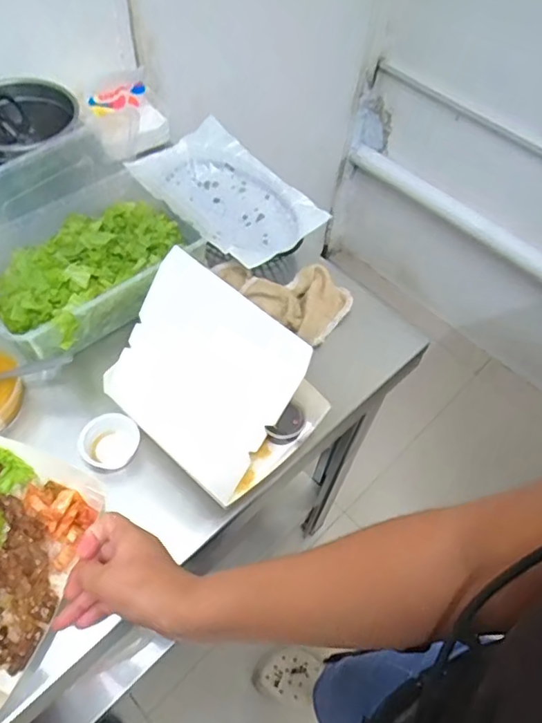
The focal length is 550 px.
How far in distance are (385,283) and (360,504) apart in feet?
2.20

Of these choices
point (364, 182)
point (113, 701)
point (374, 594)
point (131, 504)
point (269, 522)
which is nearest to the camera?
point (374, 594)

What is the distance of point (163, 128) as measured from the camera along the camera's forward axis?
76.5cm

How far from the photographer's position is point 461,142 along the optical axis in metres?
1.13

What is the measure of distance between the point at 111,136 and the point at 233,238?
0.24m

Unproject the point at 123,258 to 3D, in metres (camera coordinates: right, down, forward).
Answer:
(-0.170, -0.119, 0.629)

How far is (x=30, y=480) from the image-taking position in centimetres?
49.6

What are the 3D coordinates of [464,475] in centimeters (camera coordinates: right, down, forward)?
(58.3, 34.3, 164.9)

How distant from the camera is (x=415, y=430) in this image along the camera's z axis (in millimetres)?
1642

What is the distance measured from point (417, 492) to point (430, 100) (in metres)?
1.10

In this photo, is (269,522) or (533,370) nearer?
(269,522)

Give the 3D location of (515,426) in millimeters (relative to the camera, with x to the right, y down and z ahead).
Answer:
(701, 185, 1568)

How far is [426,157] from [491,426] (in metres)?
0.80

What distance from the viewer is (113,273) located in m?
0.60

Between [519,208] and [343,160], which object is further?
[343,160]

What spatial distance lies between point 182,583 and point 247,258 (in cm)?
41.0

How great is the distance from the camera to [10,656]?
0.42 m

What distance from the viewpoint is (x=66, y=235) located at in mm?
618

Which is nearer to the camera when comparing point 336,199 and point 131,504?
point 131,504

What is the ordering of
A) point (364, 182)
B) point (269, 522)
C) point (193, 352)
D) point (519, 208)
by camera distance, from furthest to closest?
point (364, 182)
point (269, 522)
point (519, 208)
point (193, 352)

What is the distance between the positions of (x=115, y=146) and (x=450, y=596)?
70.3 centimetres

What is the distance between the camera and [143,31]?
79.6 centimetres

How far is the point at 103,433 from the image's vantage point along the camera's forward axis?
0.56 meters
